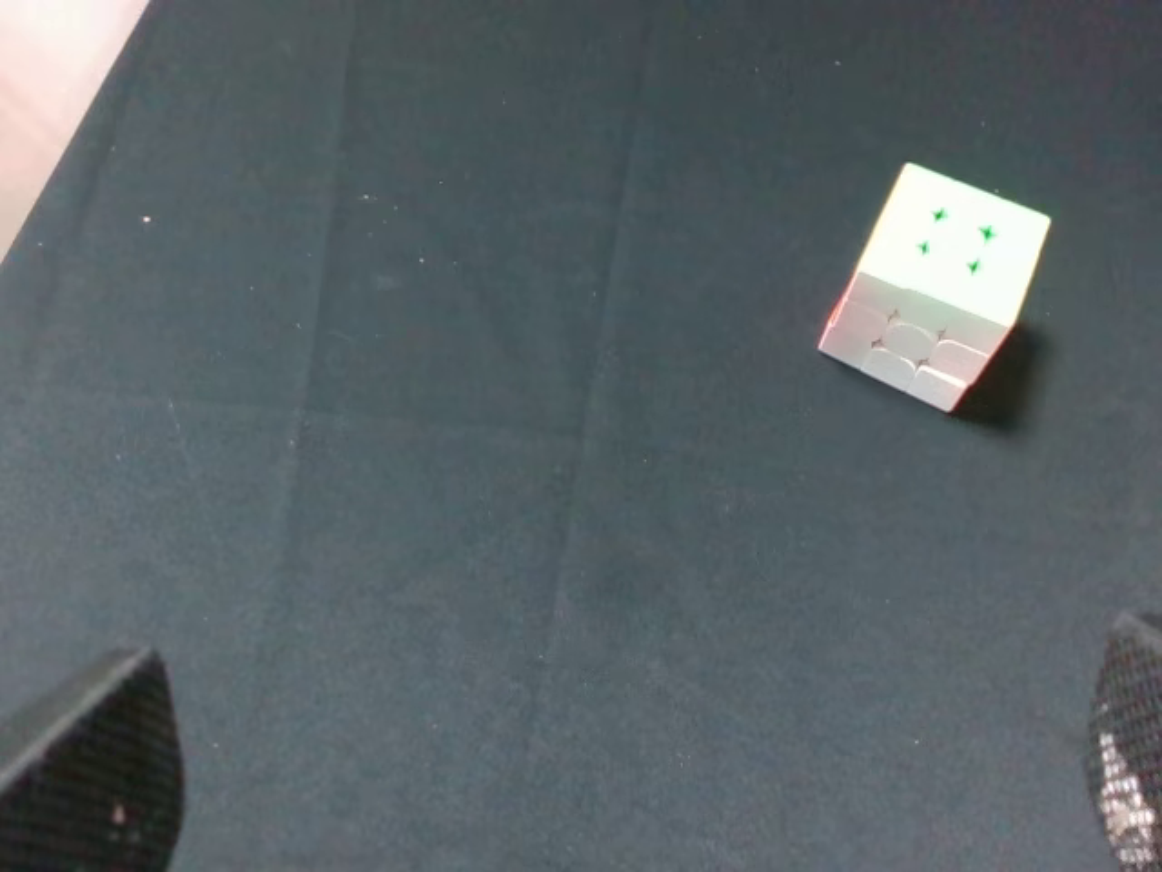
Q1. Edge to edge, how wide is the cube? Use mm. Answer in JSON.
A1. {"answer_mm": 55}

